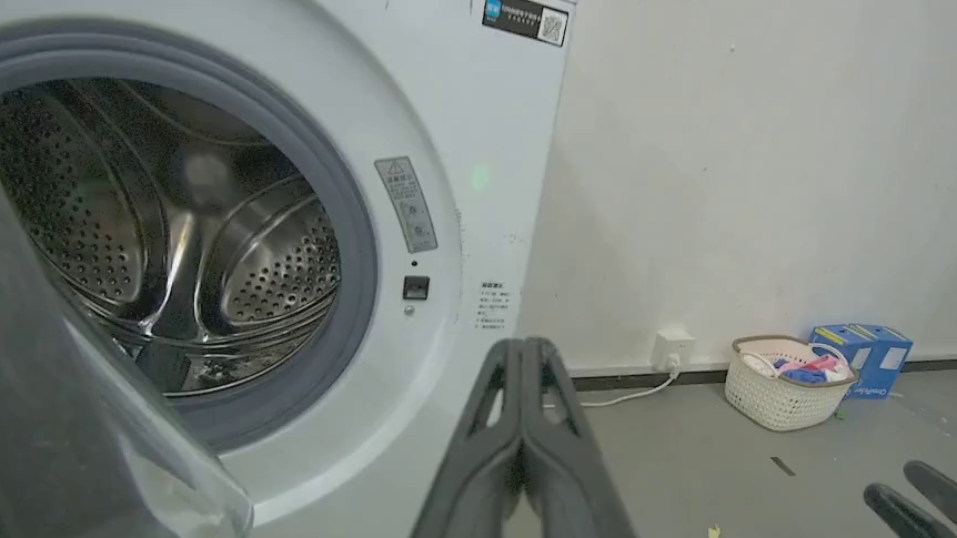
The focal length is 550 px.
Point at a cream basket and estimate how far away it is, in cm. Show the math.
Location: (789, 405)
Edges: (728, 370), (841, 398)
Span in the image = sqrt((841 - 728)^2 + (398 - 370)^2) = 116 px
Real span: about 27.4 cm
Depth = focal length * real span / span in the image = 550 * 27.4 / 116 = 129.9 cm
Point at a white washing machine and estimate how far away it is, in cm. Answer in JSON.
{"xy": [261, 102], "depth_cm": 37.2}
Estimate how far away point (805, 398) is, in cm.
127.7
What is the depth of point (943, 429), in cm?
147.6
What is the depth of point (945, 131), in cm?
133.8
